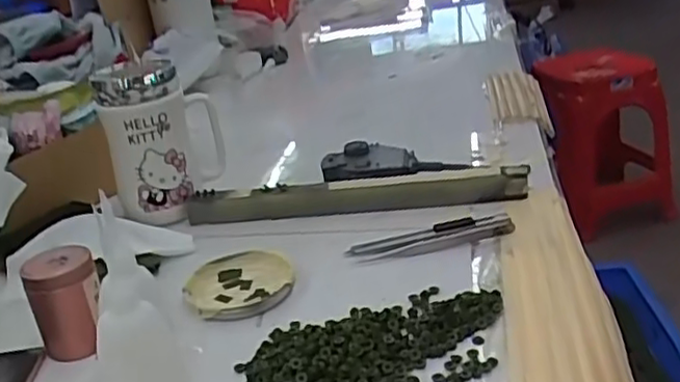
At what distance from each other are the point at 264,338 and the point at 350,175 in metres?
0.210

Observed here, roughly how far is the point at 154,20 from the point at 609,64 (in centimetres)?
136.6

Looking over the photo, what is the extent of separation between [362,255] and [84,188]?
30.3 centimetres

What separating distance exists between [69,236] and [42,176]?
0.110m

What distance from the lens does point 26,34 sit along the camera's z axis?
0.998 metres

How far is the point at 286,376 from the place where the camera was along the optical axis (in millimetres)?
412

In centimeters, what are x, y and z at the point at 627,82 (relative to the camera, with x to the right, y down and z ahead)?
(80.0, -30.2, 195.6)

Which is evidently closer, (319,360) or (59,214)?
(319,360)

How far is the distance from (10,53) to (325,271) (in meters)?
0.637

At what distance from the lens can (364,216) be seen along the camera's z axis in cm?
61.2

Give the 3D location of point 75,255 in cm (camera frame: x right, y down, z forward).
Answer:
(-17.3, 4.3, 46.1)

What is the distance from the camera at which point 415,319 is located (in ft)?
1.496

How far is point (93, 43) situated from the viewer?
0.973 metres

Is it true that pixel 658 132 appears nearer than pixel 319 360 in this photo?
No

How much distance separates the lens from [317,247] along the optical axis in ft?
1.885

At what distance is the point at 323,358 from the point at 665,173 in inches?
78.38

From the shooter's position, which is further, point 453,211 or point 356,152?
point 356,152

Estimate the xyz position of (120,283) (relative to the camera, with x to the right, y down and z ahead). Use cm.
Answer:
(-12.6, 5.3, 40.3)

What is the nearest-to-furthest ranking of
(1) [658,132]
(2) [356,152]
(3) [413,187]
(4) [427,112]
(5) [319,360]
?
(5) [319,360] < (3) [413,187] < (2) [356,152] < (4) [427,112] < (1) [658,132]

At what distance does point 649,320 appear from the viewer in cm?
109.1

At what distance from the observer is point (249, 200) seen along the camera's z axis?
61.5 cm

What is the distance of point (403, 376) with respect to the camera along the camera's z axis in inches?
15.87

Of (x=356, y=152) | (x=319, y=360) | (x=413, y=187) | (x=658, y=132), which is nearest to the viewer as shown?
(x=319, y=360)
